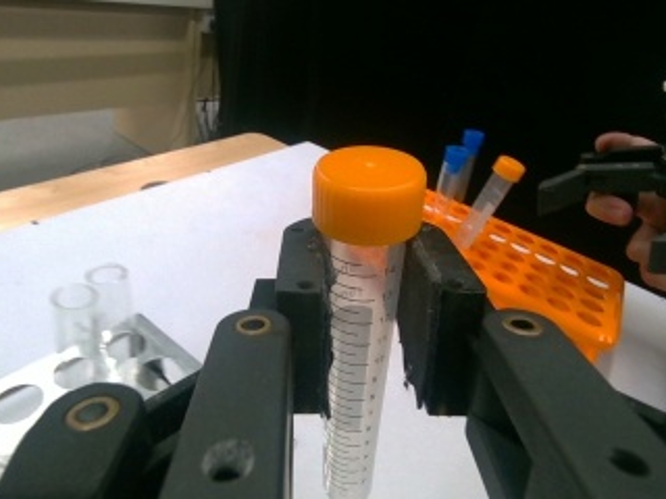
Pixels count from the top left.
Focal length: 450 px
lens-to-orange-capped tube located at [363, 292] distance: 0.1 m.
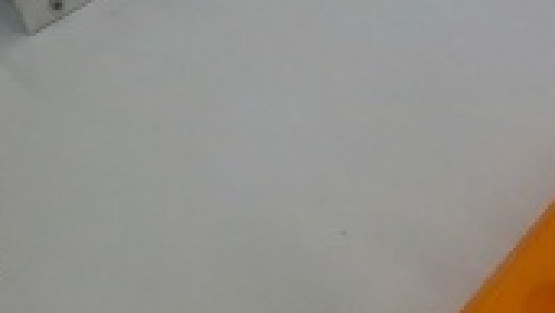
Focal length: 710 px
lens-to-pixel [458, 66] distance: 0.3 m.
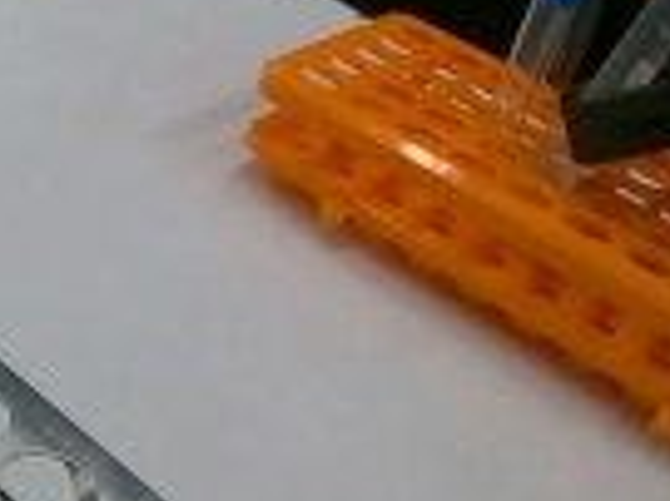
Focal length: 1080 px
lens-to-pixel [176, 190] distance: 0.4 m.
